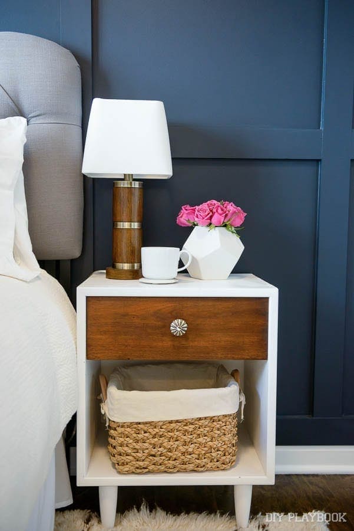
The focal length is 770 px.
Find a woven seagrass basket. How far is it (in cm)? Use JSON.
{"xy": [174, 443], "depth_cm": 176.4}
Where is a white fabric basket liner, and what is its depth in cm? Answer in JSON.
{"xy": [170, 392], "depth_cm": 175.4}
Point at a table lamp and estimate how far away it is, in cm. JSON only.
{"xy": [126, 160], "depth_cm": 184.2}
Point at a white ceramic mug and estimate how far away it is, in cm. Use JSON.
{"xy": [162, 262], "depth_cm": 180.8}
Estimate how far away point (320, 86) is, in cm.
209.3
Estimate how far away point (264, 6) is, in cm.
206.8
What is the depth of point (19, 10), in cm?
203.3
